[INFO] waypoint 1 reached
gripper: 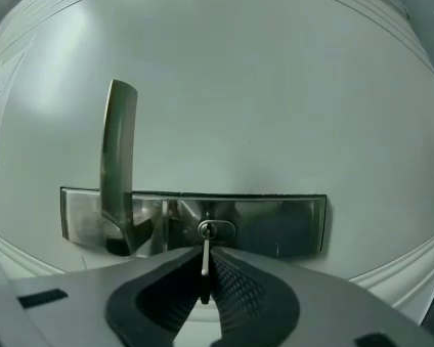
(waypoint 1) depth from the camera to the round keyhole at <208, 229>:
145 millimeters.
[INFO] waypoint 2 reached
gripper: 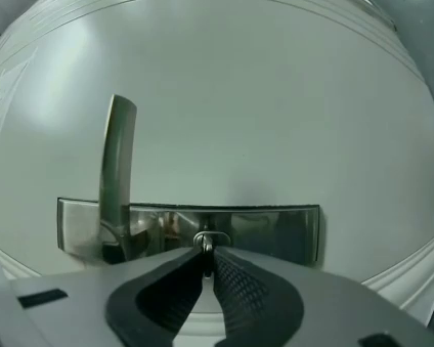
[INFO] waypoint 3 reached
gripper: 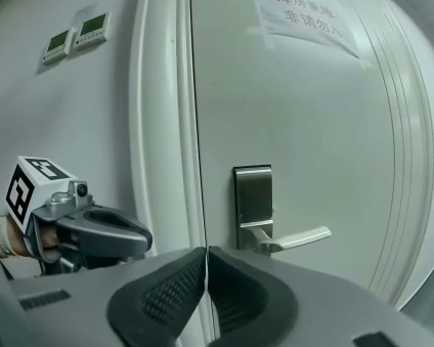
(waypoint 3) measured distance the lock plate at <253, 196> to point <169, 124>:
191 millimeters.
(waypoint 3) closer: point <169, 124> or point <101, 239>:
Point <101, 239>.
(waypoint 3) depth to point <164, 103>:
237 millimeters.
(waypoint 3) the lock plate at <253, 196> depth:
271 millimeters.
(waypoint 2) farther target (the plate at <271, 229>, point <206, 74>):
Point <206, 74>.
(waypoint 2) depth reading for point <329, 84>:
198 millimeters.
